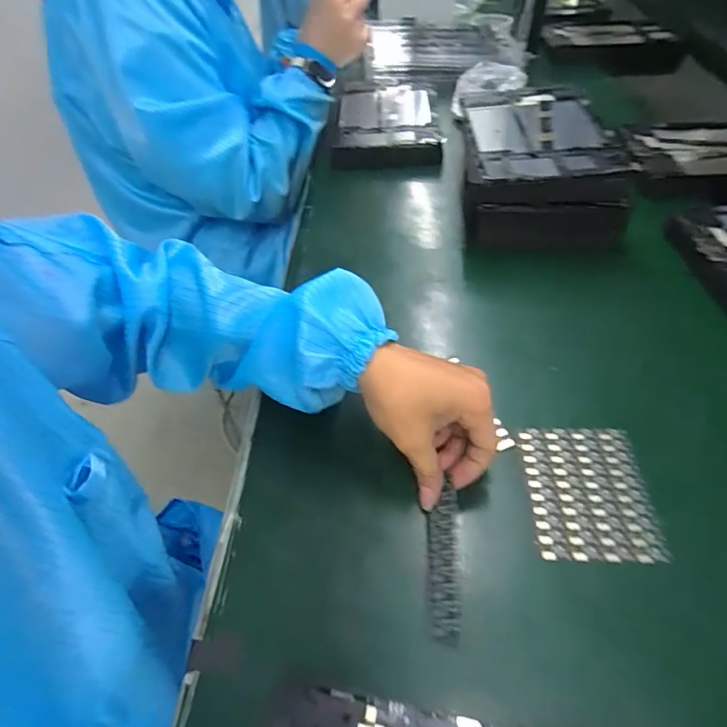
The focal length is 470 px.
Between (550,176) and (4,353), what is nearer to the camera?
(4,353)

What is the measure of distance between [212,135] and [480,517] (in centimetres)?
51.0

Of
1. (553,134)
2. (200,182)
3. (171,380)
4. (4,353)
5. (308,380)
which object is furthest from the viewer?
(200,182)

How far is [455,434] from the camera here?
34.9cm

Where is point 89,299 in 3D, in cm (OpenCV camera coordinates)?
(-17.2, -4.0, 29.6)

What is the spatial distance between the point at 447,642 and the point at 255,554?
0.450 ft

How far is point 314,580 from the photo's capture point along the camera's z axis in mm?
314

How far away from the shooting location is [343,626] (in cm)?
28.9

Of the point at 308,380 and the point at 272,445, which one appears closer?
the point at 308,380

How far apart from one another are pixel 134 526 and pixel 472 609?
225mm

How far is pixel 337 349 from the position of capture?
1.020 feet

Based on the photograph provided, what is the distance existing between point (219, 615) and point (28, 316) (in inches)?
8.35

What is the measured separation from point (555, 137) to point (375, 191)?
22.0 cm

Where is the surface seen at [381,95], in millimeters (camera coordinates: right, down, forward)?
(29, -425, 749)

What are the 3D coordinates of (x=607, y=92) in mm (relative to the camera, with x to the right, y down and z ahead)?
(453, -503, 875)

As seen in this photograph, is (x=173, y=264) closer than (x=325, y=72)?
Yes

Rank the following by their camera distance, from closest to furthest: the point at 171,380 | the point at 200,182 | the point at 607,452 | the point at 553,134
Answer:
the point at 607,452 → the point at 171,380 → the point at 553,134 → the point at 200,182

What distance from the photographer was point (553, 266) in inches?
19.19

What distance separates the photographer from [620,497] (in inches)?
12.98

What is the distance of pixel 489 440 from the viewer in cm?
30.7

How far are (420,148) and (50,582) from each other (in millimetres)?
615

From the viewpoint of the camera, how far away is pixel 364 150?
64.9 centimetres

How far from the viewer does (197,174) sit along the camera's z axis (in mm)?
581
